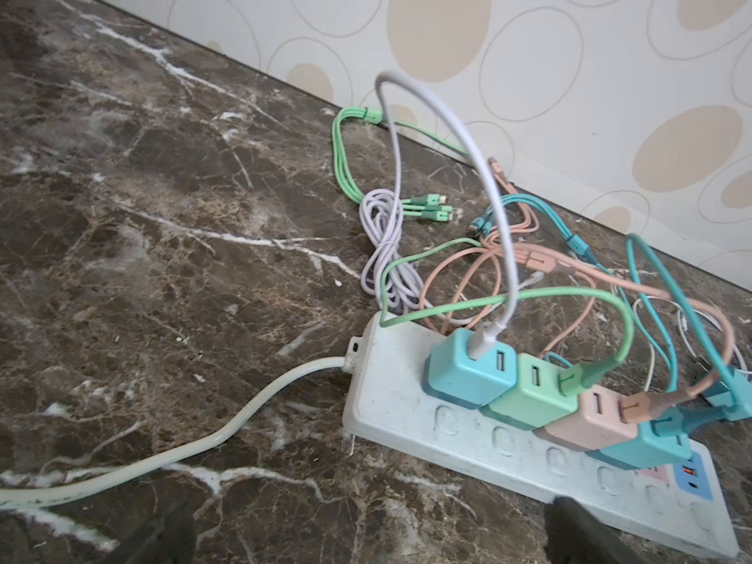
Q: Starting at the middle of the photo, does the path to the white power strip head towards or away from the left border?
A: away from
Q: If the wrist camera were rolled a half turn about its viewing axis before the shot, which side of the white power strip would the teal plug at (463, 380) appear on, left or right?
A: right
